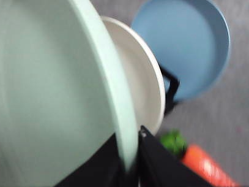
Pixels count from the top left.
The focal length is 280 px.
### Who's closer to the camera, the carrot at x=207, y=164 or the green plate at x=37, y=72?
green plate

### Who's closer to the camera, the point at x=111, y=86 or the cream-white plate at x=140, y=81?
point at x=111, y=86

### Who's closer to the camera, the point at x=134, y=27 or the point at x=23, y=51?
point at x=23, y=51

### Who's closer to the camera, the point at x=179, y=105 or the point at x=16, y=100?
point at x=16, y=100

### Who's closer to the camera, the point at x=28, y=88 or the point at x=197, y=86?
point at x=28, y=88

